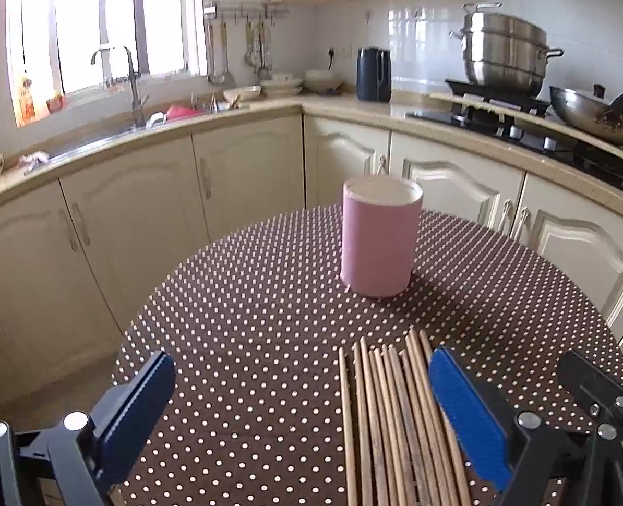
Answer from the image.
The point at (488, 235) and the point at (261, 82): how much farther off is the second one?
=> About 98.7 centimetres.
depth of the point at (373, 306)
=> About 33.8 centimetres.
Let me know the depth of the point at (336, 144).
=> About 107.8 centimetres.
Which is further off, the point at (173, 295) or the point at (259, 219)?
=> The point at (259, 219).
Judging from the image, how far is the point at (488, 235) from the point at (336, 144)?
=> About 73.9 centimetres.
